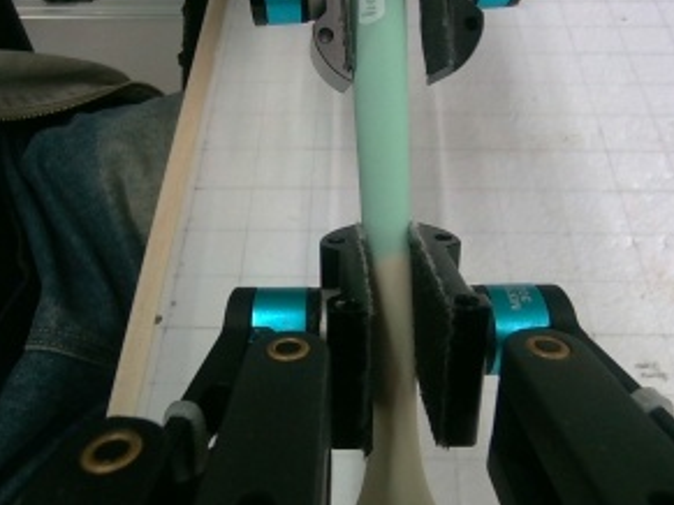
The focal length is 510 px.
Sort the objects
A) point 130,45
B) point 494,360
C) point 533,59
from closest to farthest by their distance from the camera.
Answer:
point 494,360 < point 533,59 < point 130,45

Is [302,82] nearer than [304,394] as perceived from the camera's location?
No

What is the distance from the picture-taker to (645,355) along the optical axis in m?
0.16

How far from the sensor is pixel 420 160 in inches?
8.05

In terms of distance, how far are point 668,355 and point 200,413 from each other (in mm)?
158

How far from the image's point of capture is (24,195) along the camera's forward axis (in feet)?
0.97

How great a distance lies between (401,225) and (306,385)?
45mm

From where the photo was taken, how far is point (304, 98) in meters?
0.23

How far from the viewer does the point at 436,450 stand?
5.78 inches

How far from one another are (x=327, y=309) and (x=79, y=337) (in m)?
0.23

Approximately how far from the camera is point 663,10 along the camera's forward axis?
248 mm

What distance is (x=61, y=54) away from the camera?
4.045ft

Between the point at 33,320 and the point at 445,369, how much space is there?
0.826 feet

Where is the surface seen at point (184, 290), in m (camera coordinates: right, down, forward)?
(-0.054, 0.014, 0.179)

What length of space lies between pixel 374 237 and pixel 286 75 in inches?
6.26

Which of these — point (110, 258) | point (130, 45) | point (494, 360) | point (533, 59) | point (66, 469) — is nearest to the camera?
point (66, 469)

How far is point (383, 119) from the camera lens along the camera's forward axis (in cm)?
9.7

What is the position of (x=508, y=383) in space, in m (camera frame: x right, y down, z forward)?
(0.023, 0.018, 0.069)

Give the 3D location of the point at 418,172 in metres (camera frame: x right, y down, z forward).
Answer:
(0.032, -0.032, 0.202)

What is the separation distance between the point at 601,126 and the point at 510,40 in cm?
6.3

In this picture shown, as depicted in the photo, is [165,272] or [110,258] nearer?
[165,272]

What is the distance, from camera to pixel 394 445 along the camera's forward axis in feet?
0.29
